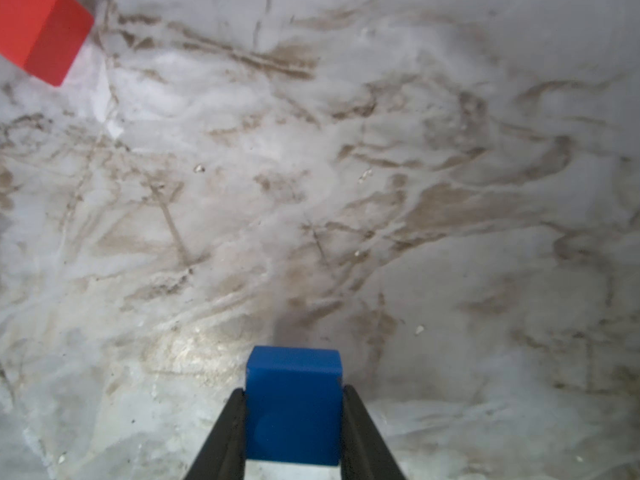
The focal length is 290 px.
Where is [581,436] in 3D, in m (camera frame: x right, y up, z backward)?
(0.098, -0.070, -0.119)

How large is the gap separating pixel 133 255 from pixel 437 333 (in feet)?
0.40

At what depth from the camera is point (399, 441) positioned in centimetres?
11.6

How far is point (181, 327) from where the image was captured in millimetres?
110

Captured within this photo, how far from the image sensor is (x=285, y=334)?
0.367ft

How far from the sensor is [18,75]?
102 mm

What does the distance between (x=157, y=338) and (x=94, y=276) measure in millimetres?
35

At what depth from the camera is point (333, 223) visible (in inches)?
4.37

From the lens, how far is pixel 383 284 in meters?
0.11

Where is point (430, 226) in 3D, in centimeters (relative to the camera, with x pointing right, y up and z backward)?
(4.1, 0.5, -11.3)

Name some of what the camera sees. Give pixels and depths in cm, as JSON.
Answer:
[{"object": "blue cube", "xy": [293, 406], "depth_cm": 8.6}]

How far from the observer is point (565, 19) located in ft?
0.37

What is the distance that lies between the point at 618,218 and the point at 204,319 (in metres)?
0.16

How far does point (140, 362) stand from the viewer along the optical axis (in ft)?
0.36

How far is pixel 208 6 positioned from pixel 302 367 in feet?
0.42
